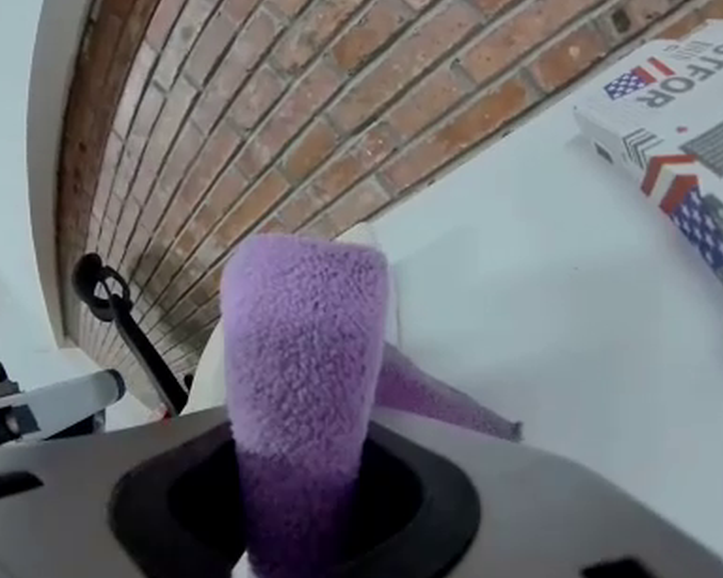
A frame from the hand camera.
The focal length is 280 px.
<question>Tell me the distance from the viewpoint to the cloth near (302, 398). (Unit: mm) Digits only. Don't guess: give "N/A" if it isn't shown.</question>
<answer>61</answer>
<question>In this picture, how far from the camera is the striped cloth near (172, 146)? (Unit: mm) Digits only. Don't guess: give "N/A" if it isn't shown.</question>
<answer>N/A</answer>
<question>In this picture, how far from the camera is point (530, 46)? (Unit: mm) Digits only.</question>
<answer>264</answer>
